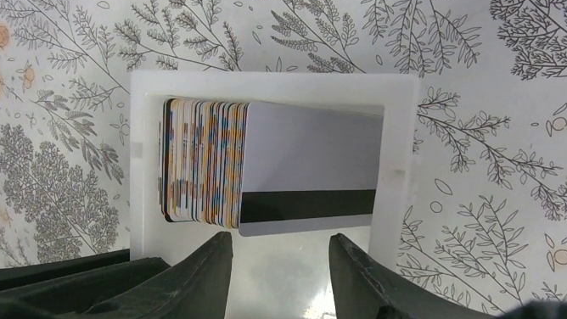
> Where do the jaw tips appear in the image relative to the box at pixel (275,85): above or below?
In the image, the jaw tips are below the box at pixel (275,85).
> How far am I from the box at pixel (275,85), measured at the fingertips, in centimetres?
It's 6.1 cm.
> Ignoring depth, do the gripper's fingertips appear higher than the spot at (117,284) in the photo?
Yes.
